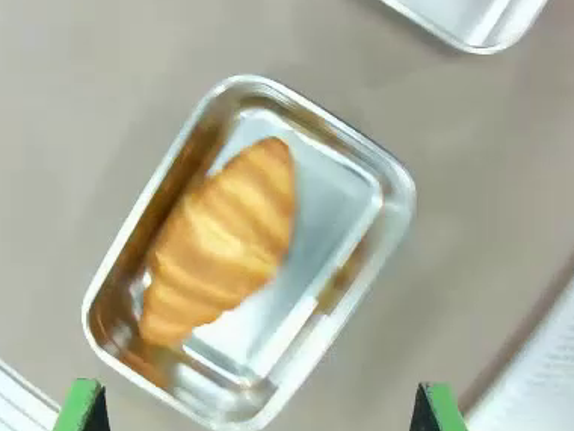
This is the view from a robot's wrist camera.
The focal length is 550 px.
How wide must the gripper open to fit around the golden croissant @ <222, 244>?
6.5cm
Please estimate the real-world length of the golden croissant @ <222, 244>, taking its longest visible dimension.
It's 11.4cm long.
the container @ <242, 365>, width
Something like 12.8cm.
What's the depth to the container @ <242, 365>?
It's roughly 35.0cm from the lens.
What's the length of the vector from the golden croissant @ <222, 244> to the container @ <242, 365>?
Somewhere around 9.6cm.
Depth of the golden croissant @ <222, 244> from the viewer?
Depth: 29.9cm.
